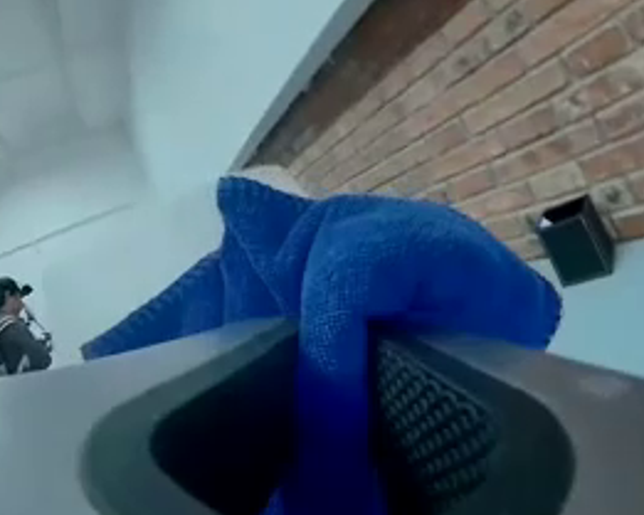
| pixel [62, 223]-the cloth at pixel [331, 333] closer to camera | cloth at pixel [331, 333] |
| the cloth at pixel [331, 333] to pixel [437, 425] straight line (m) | 0.03 |
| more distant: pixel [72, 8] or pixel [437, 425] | pixel [72, 8] |
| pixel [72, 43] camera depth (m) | 2.32 |
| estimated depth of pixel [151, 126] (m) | 2.62 |
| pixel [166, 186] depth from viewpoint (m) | 3.06 |
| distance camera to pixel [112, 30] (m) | 2.39 |
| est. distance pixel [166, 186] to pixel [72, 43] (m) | 1.43 |
